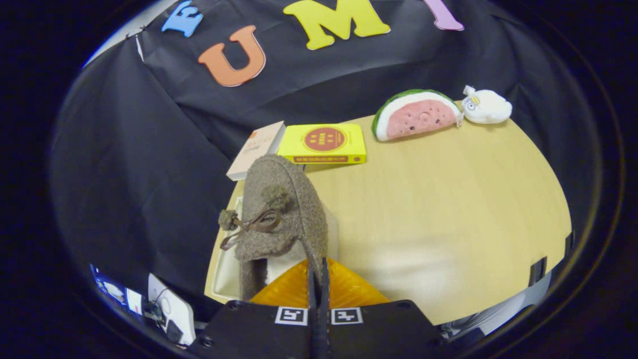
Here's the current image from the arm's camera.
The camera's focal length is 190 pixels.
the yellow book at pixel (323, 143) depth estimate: 56.5 centimeters.
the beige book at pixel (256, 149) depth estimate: 62.6 centimeters.
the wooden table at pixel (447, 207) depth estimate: 33.9 centimeters.
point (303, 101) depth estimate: 78.8 centimeters.
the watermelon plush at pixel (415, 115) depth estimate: 46.4 centimeters.
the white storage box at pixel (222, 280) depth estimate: 28.1 centimeters.
